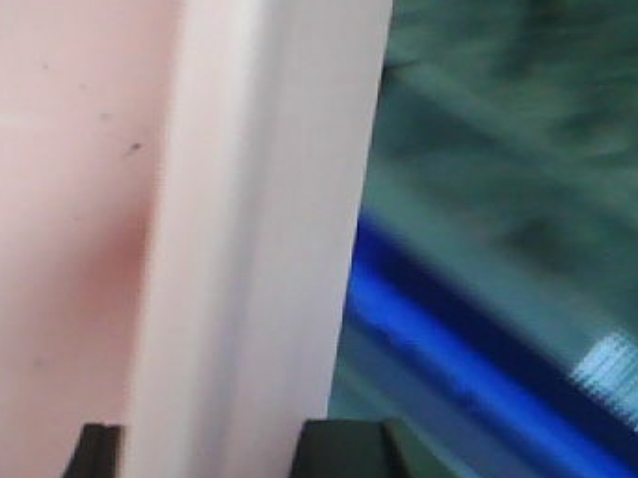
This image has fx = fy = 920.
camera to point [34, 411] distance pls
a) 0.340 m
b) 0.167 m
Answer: b
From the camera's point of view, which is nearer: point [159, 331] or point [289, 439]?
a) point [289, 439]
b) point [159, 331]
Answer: b
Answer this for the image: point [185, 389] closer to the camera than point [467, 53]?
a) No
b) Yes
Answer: b
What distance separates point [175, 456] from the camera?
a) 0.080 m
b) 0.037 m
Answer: a
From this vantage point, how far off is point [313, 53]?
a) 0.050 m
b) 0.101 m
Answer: b
